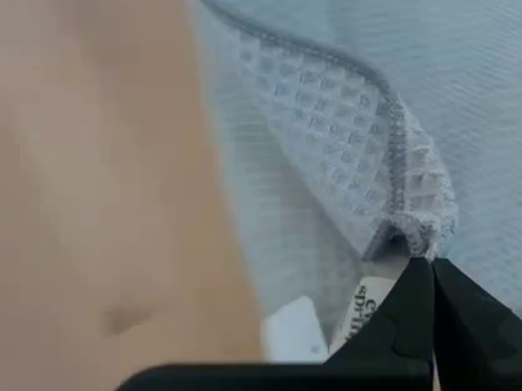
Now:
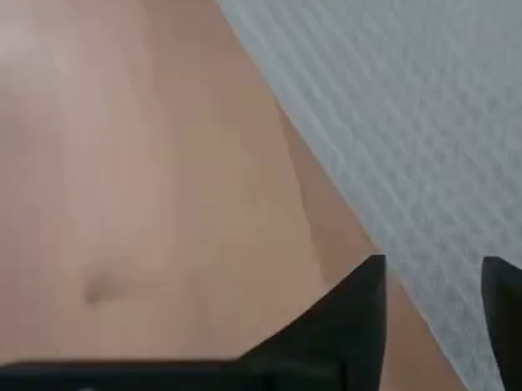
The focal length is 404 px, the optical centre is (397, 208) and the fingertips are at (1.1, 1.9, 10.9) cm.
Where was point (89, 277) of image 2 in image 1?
[106, 309]
